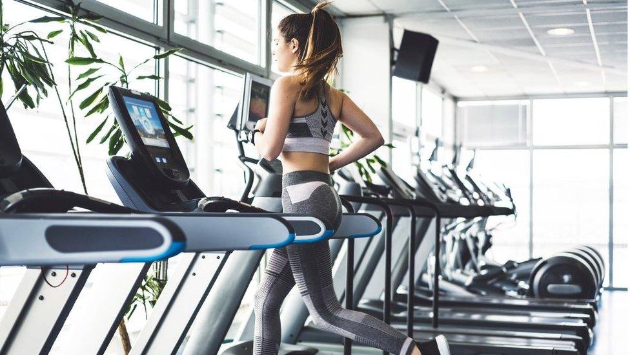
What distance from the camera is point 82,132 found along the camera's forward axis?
3.71 metres

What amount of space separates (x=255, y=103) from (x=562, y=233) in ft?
27.5

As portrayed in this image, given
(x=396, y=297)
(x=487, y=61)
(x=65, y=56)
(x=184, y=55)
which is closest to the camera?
(x=65, y=56)

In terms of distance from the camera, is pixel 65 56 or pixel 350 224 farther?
pixel 65 56

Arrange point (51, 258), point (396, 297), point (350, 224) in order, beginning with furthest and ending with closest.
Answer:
point (396, 297)
point (350, 224)
point (51, 258)

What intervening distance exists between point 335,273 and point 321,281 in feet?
7.28

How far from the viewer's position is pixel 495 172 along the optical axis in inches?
417

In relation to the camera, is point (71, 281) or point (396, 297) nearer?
point (71, 281)

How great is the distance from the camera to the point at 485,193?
297 inches

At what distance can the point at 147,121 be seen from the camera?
82.0 inches

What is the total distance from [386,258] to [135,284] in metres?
1.26

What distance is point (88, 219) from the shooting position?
104 centimetres

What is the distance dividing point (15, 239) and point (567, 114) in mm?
10096

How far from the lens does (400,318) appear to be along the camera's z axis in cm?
467

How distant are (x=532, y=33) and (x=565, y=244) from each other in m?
4.18

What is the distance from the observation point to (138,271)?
2.02 meters

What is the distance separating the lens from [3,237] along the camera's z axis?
106 centimetres

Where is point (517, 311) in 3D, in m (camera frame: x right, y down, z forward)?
(1.40, 0.92, 5.06)

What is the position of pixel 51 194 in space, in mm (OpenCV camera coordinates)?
(-453, 29, 1261)

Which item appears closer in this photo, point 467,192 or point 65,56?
point 65,56

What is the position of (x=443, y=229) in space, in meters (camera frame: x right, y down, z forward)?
(1.14, 0.46, 6.50)

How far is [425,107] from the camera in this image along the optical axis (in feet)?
31.7

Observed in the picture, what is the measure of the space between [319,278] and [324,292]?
0.04m
